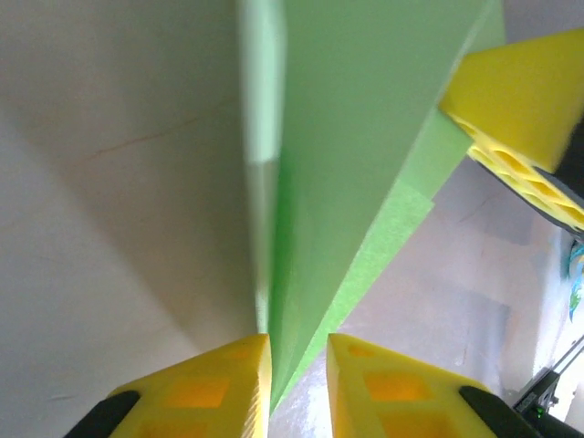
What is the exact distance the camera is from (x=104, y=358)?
0.285ft

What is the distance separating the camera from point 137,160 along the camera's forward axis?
0.262 ft

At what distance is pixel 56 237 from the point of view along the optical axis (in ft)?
0.242

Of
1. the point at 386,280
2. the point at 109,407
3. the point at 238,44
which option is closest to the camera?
the point at 109,407

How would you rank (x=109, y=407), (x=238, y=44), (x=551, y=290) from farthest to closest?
(x=551, y=290), (x=238, y=44), (x=109, y=407)

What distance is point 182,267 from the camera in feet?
0.307

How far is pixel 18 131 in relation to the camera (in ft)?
0.215

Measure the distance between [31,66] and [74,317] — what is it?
5.2 centimetres

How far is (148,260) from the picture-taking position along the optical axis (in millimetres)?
87

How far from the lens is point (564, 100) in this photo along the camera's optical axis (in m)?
0.082

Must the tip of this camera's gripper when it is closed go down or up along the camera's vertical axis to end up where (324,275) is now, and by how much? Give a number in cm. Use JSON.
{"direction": "up", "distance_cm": 2.0}

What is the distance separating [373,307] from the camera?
0.508 ft

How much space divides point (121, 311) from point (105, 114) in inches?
1.81

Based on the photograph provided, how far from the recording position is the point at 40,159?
0.225 ft

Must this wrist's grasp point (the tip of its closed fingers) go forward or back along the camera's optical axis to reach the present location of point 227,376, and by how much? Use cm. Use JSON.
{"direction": "back", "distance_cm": 2.4}

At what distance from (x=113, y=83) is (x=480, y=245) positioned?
8.03 inches

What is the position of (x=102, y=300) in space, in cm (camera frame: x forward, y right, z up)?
(8.3, -4.4, -1.9)

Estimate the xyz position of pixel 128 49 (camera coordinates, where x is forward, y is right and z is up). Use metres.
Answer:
(0.073, -0.034, 0.035)

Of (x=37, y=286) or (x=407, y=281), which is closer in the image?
(x=37, y=286)

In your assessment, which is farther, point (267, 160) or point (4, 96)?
point (267, 160)

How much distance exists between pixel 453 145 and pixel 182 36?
81 mm

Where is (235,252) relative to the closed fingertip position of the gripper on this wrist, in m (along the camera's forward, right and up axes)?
(0.009, -0.018, 0.025)

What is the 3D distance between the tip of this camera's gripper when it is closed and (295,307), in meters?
0.013

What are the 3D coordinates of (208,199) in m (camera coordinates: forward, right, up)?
(0.093, -0.022, 0.005)

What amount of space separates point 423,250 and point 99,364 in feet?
0.451

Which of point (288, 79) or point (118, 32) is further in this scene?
point (288, 79)
